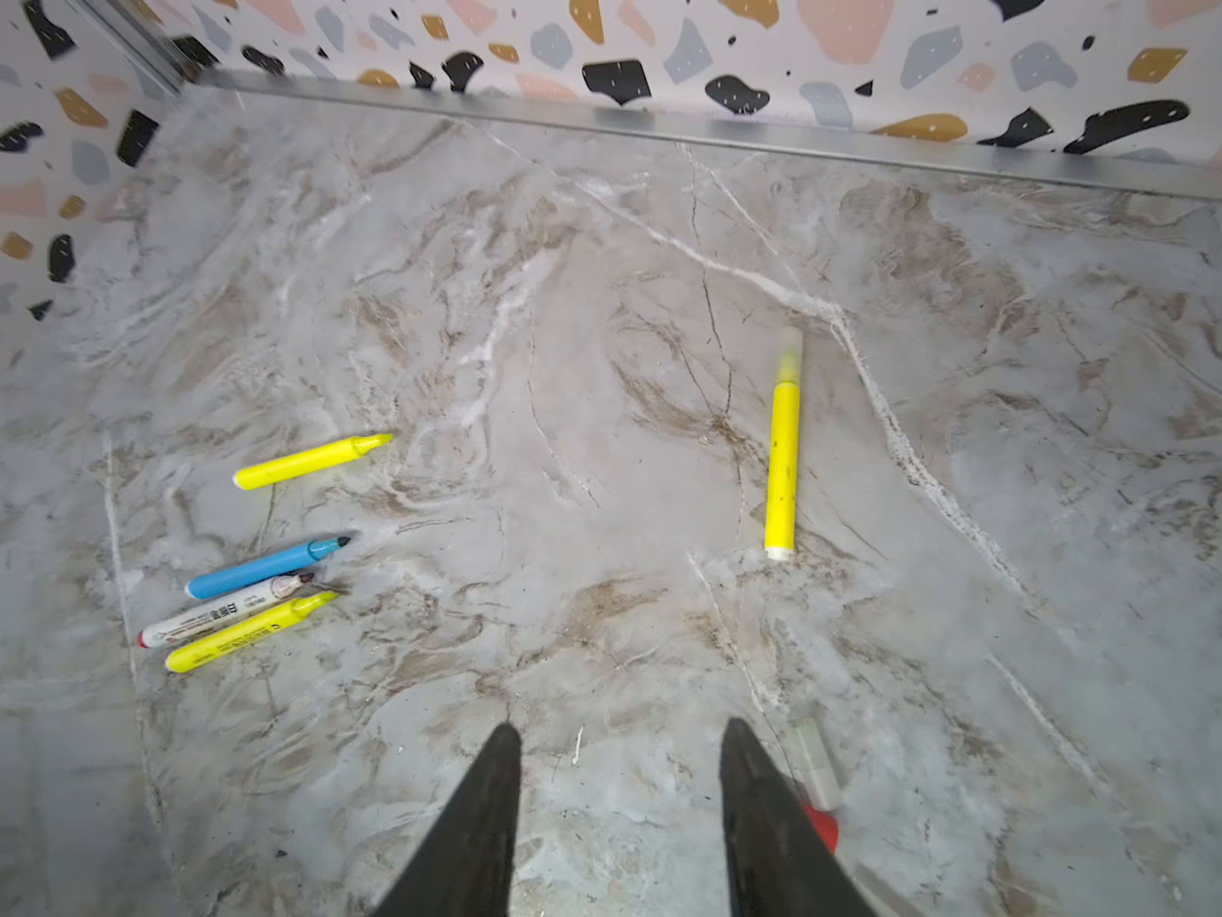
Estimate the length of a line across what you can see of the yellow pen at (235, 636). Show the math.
True size ≈ 12.2 cm
Edges: (166, 667), (336, 593)
Apparent size = √((336 - 166)² + (667 - 593)²) = 185 px
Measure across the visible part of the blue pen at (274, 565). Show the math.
True size ≈ 11.9 cm
Edges: (187, 593), (348, 542)
Apparent size = √((348 - 187)² + (593 - 542)²) = 169 px
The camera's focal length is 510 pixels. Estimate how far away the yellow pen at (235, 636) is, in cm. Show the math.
Depth = focal length · true size / apparent size = 510 · 12.2 / 185 = 33.6 cm
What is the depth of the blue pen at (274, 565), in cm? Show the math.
Depth = focal length · true size / apparent size = 510 · 11.9 / 169 = 35.9 cm
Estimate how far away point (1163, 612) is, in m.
0.25
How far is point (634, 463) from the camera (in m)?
0.33
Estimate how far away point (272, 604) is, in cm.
34.6
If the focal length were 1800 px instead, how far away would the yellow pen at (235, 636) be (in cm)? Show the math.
Depth = focal length · true size / apparent size = 1800 · 12.2 / 185 = 118.7 cm
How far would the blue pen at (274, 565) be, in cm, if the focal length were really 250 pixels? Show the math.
Depth = focal length · true size / apparent size = 250 · 11.9 / 169 = 17.6 cm
